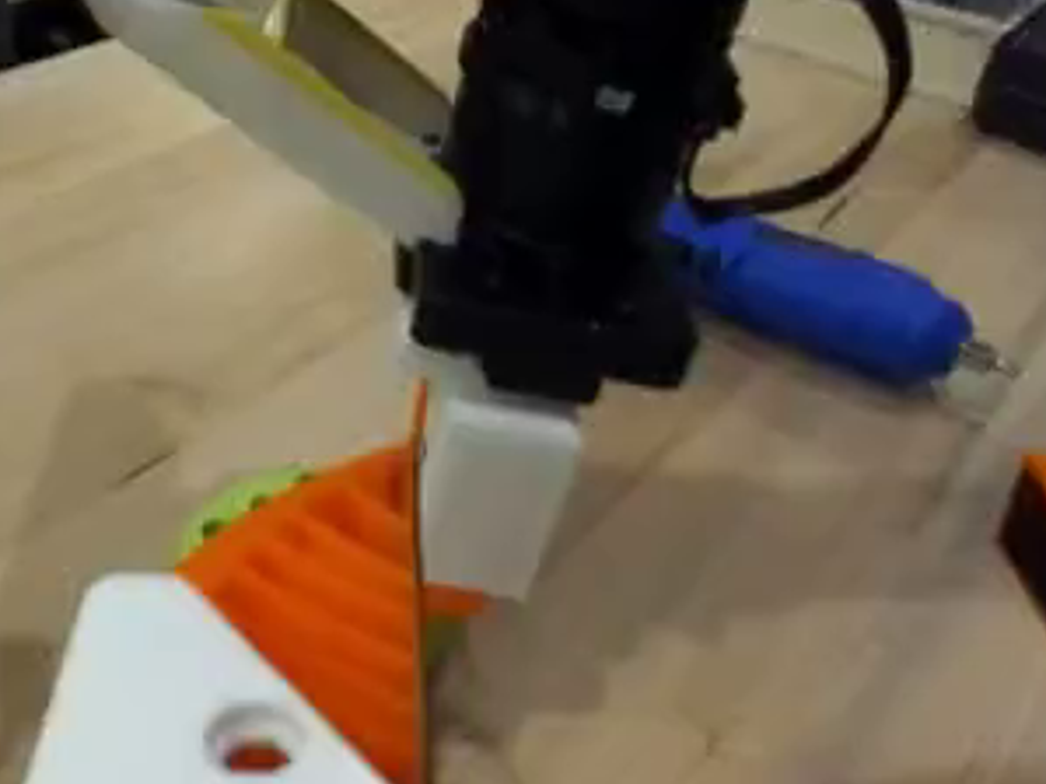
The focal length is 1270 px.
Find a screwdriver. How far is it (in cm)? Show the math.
Pixel: (820, 295)
Edges: (816, 354), (853, 252)
Span in the image = √((853 - 816)² + (354 - 252)²) = 109 px
Actual span ≈ 4.6 cm
Depth = focal length · actual span / span in the image = 1270 · 4.6 / 109 = 53.6 cm
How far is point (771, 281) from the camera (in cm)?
54.7
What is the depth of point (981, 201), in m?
0.707
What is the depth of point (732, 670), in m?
0.397
